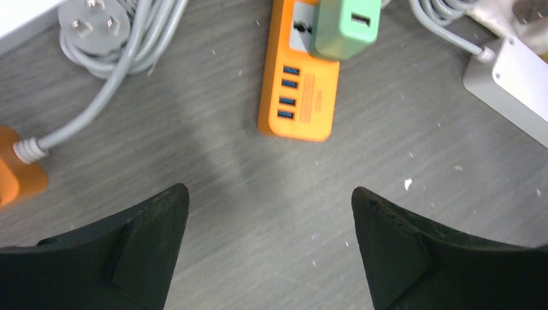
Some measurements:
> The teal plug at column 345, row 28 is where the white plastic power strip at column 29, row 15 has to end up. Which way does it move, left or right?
Right
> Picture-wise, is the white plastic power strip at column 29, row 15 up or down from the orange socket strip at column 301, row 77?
Up
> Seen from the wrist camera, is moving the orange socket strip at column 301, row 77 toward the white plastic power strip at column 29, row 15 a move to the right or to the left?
Left
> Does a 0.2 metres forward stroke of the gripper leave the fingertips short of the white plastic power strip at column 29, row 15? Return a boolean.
False
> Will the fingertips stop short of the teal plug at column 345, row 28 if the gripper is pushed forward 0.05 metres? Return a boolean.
True
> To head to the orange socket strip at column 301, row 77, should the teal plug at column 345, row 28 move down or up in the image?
Down
